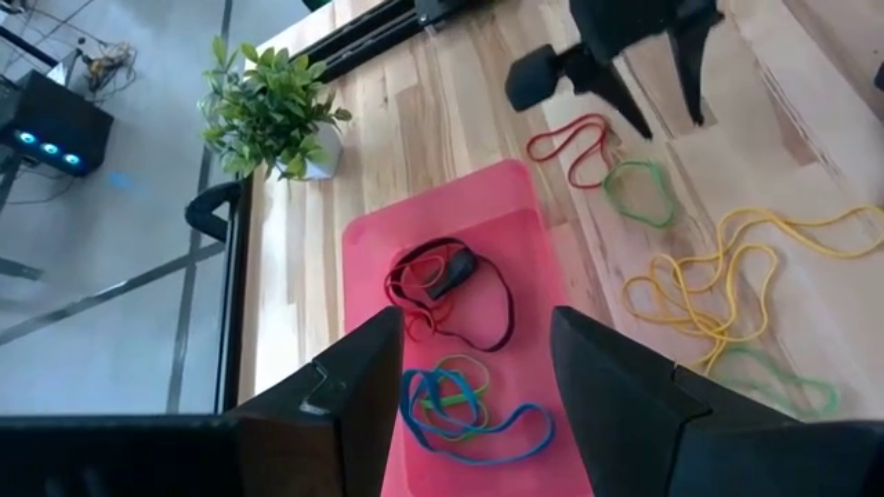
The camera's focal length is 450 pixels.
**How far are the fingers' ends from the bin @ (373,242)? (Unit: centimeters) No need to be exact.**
Distance is 36cm.

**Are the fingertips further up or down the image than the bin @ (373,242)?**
The fingertips are further down in the image.

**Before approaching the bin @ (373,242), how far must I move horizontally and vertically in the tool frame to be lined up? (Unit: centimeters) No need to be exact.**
It's 8cm to the left and 9cm down.

